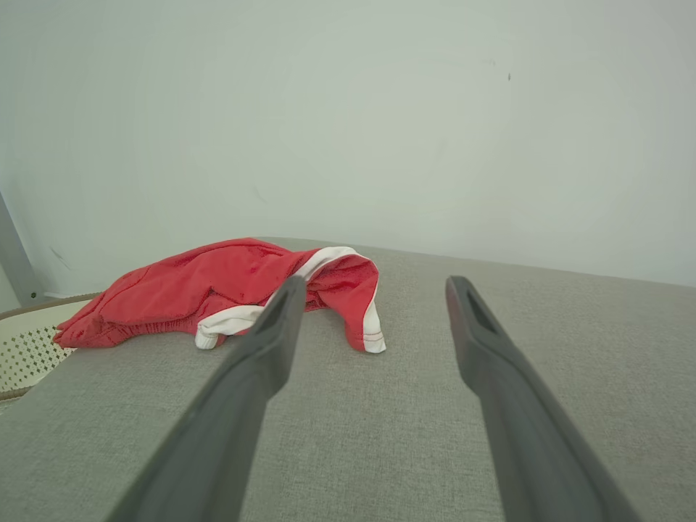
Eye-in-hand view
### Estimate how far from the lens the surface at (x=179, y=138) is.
0.609m.

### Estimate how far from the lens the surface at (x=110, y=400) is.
0.263m.

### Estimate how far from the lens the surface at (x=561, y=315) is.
0.347m.

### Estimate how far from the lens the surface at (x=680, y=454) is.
0.212m.

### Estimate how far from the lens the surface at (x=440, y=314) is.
0.342m.

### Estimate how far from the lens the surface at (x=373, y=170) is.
0.581m.

